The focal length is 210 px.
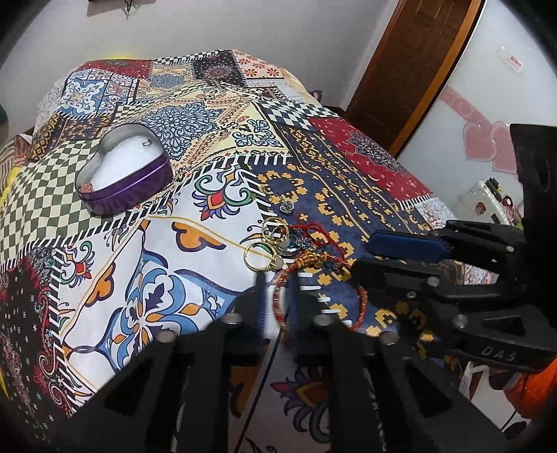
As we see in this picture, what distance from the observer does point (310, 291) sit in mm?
120

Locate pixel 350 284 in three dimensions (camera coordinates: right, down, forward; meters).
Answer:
(0.044, 0.037, 0.123)

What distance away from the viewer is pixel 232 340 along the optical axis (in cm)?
7.1

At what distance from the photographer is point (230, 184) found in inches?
6.26

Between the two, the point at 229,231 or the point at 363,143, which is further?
the point at 363,143

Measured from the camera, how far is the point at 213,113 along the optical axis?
25.2 cm

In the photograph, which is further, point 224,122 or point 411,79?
point 411,79

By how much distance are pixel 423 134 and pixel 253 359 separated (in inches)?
51.84

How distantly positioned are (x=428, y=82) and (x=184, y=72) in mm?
1698

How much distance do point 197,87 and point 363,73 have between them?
79.89 inches

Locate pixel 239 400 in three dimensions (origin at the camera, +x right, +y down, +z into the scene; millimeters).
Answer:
(-17, 77, 69)

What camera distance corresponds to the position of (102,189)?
13.2 centimetres

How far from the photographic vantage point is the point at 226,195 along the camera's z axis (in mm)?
153

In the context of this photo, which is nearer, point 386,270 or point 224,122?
point 386,270

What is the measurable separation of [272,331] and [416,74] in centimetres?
199.4

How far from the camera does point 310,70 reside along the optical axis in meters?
1.470

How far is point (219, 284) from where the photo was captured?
0.375ft

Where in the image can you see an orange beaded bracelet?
(278, 296)
